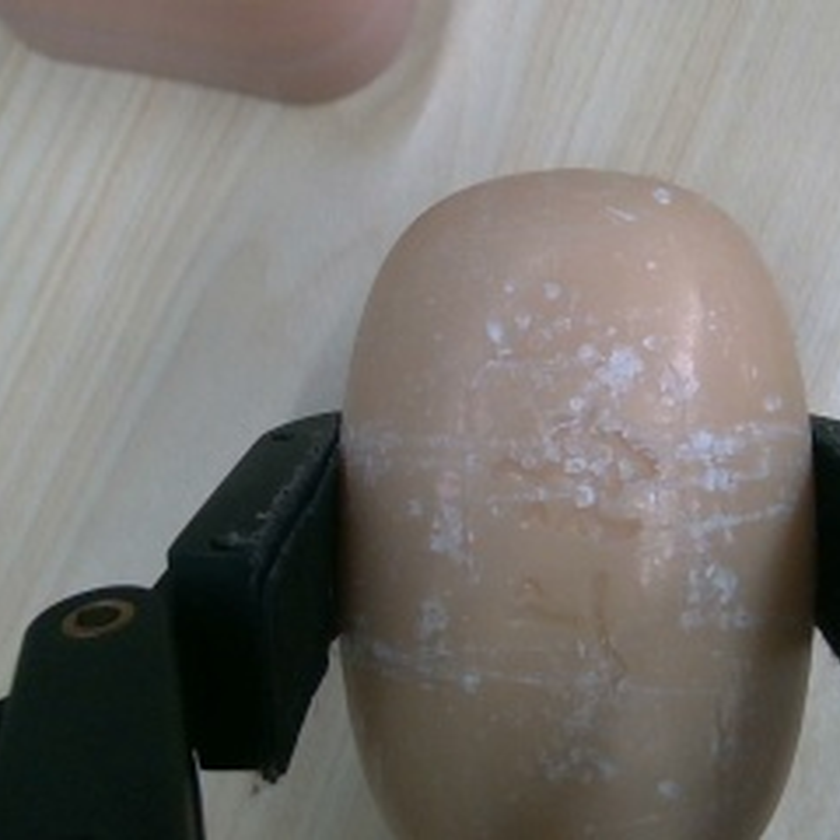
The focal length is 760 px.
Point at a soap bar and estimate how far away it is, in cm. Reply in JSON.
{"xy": [579, 498], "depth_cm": 7.4}
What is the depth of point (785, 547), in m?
0.081
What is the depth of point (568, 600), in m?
0.073
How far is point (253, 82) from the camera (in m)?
0.141
